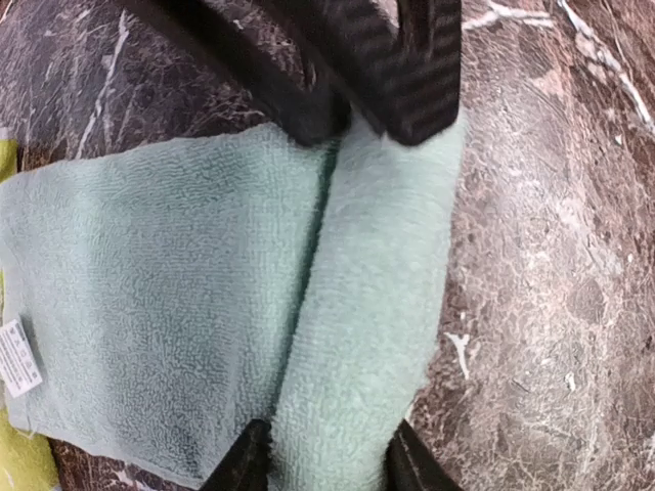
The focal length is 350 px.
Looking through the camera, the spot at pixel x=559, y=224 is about 104 millimeters away.
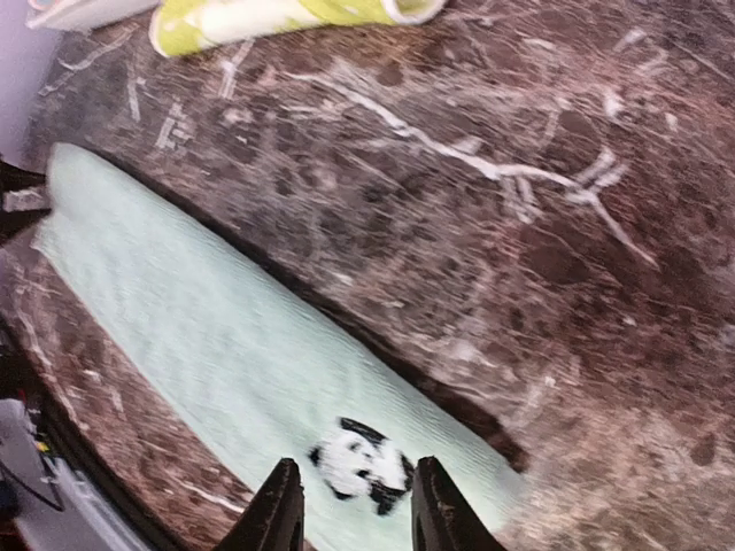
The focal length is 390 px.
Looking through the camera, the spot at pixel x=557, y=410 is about 154 millimeters away.
